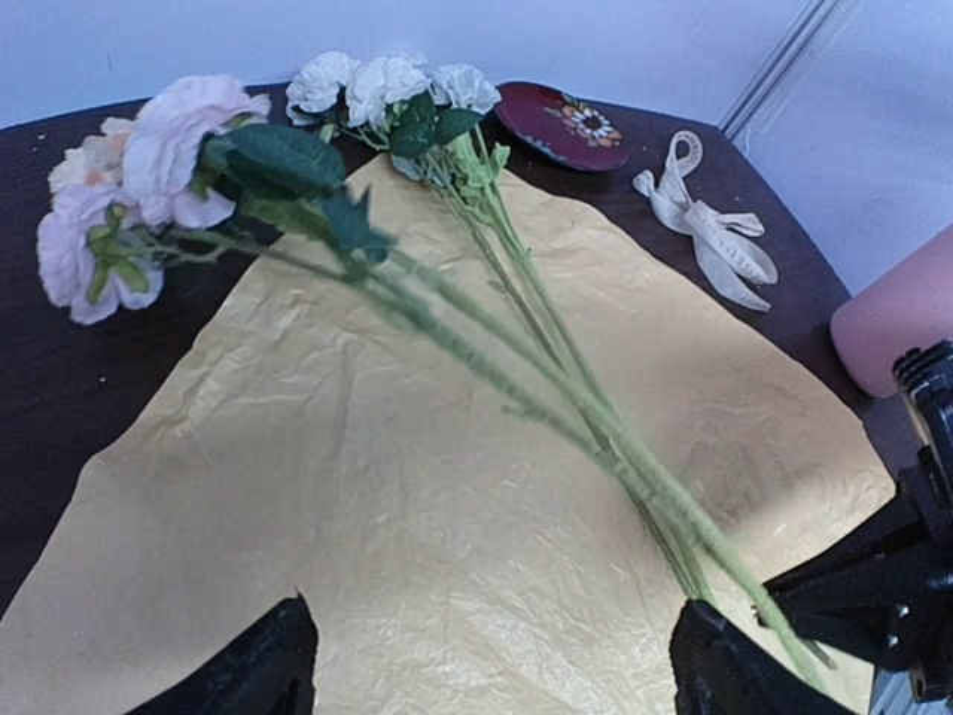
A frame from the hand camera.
Starting from the middle of the photo, should the arm slide right or left to touch the cream ribbon at (725, 256)?
A. left
B. right
B. right
Moving the cream ribbon at (725, 256) away from the photo's centre by pushing: which side is the pusher on, right or left?
A. right
B. left
B. left
